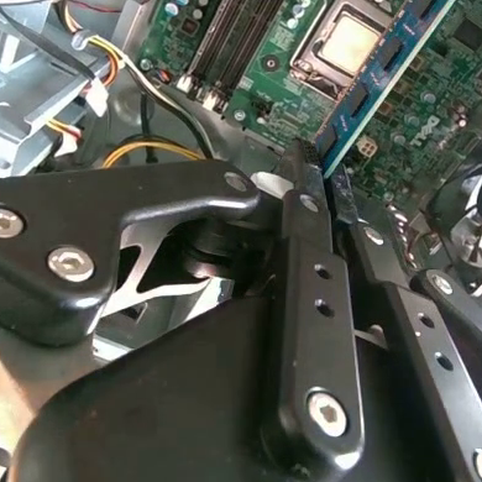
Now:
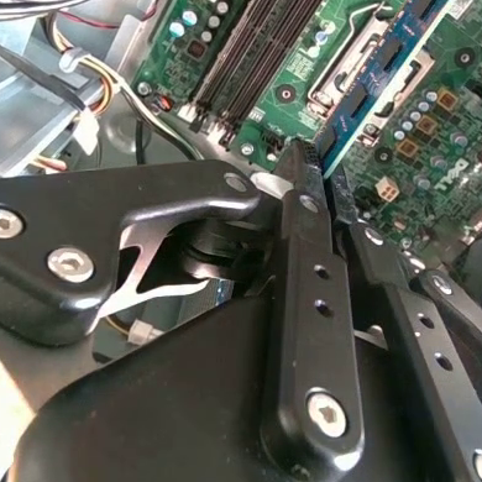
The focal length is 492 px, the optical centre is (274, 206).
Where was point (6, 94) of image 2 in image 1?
[28, 67]
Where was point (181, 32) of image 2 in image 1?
[175, 12]
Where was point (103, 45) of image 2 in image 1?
[108, 26]
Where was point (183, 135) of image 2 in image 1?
[183, 106]
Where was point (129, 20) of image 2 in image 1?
[130, 4]
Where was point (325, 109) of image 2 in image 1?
[306, 75]
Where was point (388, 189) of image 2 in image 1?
[367, 145]
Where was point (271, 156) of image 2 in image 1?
[260, 119]
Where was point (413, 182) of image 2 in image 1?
[390, 139]
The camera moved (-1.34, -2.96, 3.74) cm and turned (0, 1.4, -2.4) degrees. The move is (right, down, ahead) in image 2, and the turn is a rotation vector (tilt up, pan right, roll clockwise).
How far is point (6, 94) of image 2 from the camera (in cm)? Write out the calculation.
Same point in image 1: (28, 67)
Lens distortion: small
Without the rotation = (28, 67) rotated by (0, -1.4, 2.4) degrees = (19, 55)
Disparity in y = 55 - 94 = -39 px
Pixels from centre = 55 - 206 = -151 px
Depth = (focal length * move down - pixels from centre * move ahead) / disparity = (492 * (-2.96) - (-151) * 3.74) / (-39) = (-1456.32 - (-564.74)) / (-39) = -891.58 / (-39) = 22.9 cm
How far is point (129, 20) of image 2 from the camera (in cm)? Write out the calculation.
Same point in image 1: (130, 4)
Lens distortion: small
Without the rotation = (130, 4) rotated by (0, -1.4, 2.4) degrees = (126, -4)
Disparity in y = -4 - 20 = -24 px
Pixels from centre = -4 - 206 = -210 px
Depth = (focal length * move down - pixels from centre * move ahead) / disparity = (492 * (-2.96) - (-210) * 3.74) / (-24) = (-1456.32 - (-785.4)) / (-24) = -670.92 / (-24) = 28.0 cm
